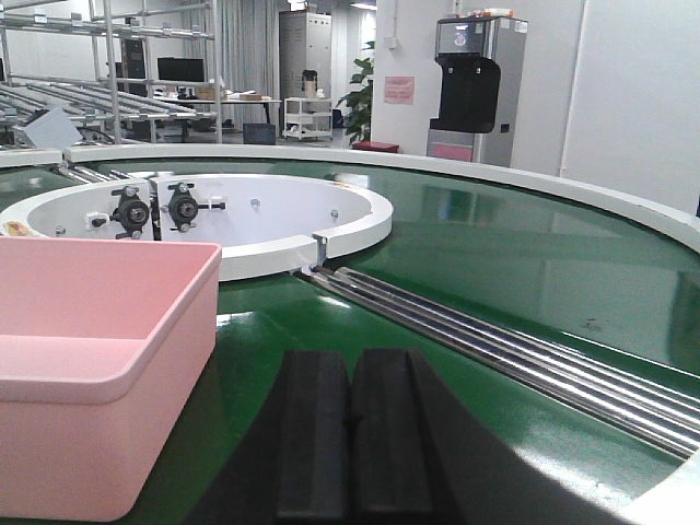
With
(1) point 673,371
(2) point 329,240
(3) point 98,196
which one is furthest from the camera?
(3) point 98,196

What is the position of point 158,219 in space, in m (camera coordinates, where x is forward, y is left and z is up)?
(1.117, 0.390, 0.052)

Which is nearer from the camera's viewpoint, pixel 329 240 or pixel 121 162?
pixel 329 240

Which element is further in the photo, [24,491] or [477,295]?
[477,295]

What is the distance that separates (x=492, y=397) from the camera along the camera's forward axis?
1.475ft

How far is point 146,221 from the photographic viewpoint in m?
1.087

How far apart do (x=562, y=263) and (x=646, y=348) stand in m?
0.270

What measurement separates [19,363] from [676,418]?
0.550 meters

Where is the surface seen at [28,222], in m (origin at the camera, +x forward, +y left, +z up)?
(0.803, 0.468, 0.032)

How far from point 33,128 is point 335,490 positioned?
199.7cm

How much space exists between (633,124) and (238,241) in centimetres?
261.2

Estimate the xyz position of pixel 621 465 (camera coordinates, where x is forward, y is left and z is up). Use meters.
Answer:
(0.374, -0.187, -0.152)

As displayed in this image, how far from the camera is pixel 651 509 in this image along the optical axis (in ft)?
0.926

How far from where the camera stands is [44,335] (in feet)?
1.740

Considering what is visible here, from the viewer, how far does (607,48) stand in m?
2.983

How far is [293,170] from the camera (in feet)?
4.933

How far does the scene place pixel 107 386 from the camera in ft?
0.928

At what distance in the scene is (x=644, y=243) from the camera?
2.947ft

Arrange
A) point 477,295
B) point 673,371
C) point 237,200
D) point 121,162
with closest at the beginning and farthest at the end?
1. point 673,371
2. point 477,295
3. point 237,200
4. point 121,162

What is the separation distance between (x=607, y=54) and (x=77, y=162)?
276.0cm

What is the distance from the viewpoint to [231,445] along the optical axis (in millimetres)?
385

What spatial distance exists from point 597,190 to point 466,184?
31.5 cm

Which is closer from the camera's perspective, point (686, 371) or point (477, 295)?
point (686, 371)
